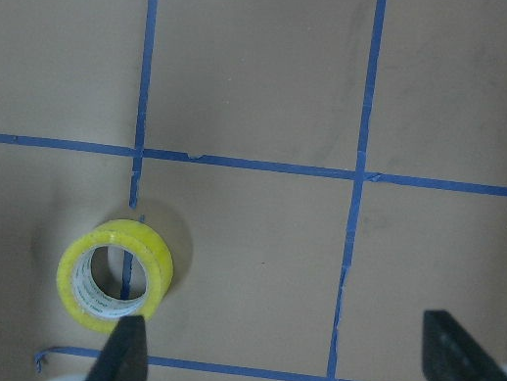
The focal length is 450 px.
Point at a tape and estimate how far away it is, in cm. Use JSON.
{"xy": [92, 308], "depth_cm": 47.7}
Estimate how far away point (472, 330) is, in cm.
50.6
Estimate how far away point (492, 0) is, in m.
0.474
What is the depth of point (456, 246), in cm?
49.9
